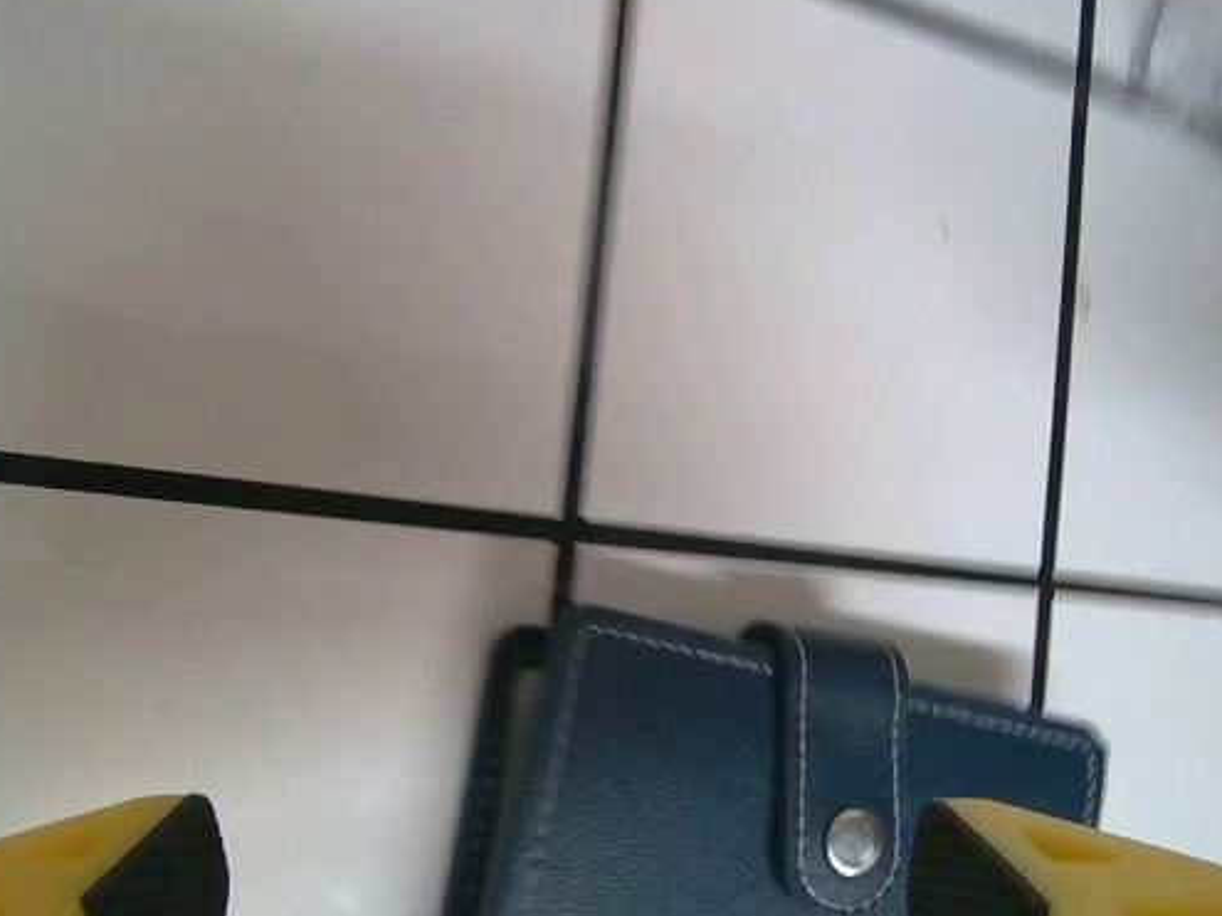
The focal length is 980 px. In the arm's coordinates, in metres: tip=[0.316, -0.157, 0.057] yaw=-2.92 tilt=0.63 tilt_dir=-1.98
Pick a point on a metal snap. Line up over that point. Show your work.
Metal snap: pixel (847, 835)
Going straight down, the gripper lands at: (425, 736)
Gap right in the image ≈ 0.061 m
Gap up in the image ≈ -0.017 m
Image right, in the arm's axes = (cos(yaw), sin(yaw)) = (cos(-2.92), sin(-2.92)) = (-0.976, -0.220)
Image up, in the arm's axes = (-sin(yaw), cos(yaw)) = (0.220, -0.976)
Move = gap right · image right + gap up · image up = 0.061 · (-0.976, -0.220) + (-0.017) · (0.220, -0.976) = (-0.063, 0.003) m
Target = tip + move = (0.316, -0.157) + (-0.063, 0.003) = (0.253, -0.154) m
Length of the move = √((-0.063)² + 0.003²) = 0.063 m
Lined up before moving (within 0.02 m)? 0.063 ≥ 0.02, so no
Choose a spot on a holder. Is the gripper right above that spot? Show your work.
Holder: pixel (754, 875)
Going straight down, the gripper lands at: (425, 736)
Gap right in the image ≈ 0.046 m
Gap up in the image ≈ -0.022 m
Image right, in the arm's axes = (cos(yaw), sin(yaw)) = (cos(-2.92), sin(-2.92)) = (-0.976, -0.220)
Image up, in the arm's axes = (-sin(yaw), cos(yaw)) = (0.220, -0.976)
Move = gap right · image right + gap up · image up = 0.046 · (-0.976, -0.220) + (-0.022) · (0.220, -0.976) = (-0.050, 0.011) m
Target = tip + move = (0.316, -0.157) + (-0.050, 0.011) = (0.266, -0.146) m
Length of the move = √((-0.050)² + 0.011²) = 0.051 m
Lined up (within 0.02 m)? 0.051 ≥ 0.02, so no
